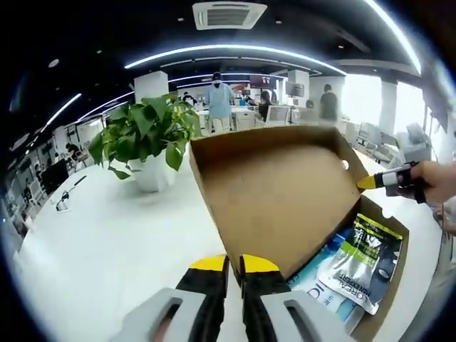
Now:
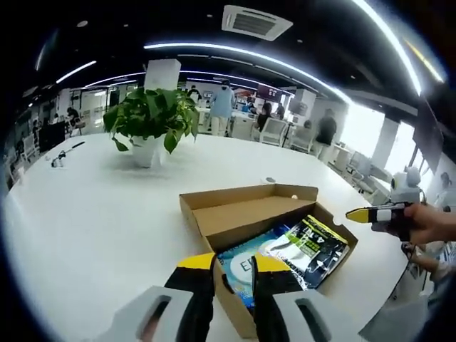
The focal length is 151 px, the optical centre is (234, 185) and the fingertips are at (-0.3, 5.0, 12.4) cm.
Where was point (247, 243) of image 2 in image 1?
[304, 270]
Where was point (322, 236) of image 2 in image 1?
[377, 238]
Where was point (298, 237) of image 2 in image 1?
[355, 246]
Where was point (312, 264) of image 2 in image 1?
[374, 276]
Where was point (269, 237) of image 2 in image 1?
[325, 255]
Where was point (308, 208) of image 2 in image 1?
[356, 205]
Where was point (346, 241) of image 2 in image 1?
[400, 236]
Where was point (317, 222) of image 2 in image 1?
[368, 221]
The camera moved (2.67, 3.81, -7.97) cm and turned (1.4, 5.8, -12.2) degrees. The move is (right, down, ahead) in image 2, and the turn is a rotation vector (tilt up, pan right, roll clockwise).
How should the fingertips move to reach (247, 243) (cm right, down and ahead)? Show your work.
In image 1: (304, 270)
Lens distortion: too large to triangulate
Estimated depth ≈ 25.2 cm
Right of the camera ≈ 2.3 cm
Down from the camera ≈ 10.2 cm
Offset = (right, down, depth) - fingertips = (2.3, 10.2, 25.2) - (-0.3, 5.0, 12.4) = (2.6, 5.2, 12.8) cm
Is that point where the fingertips would close? no
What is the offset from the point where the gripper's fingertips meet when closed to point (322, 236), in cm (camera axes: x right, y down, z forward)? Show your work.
In image 1: (377, 238)
Lens distortion: too large to triangulate
Estimated depth ≈ 25.7 cm
Right of the camera ≈ 17.9 cm
Down from the camera ≈ 10.5 cm
Offset = (right, down, depth) - fingertips = (17.9, 10.5, 25.7) - (-0.3, 5.0, 12.4) = (18.2, 5.5, 13.3) cm
Is that point where the fingertips would close? no
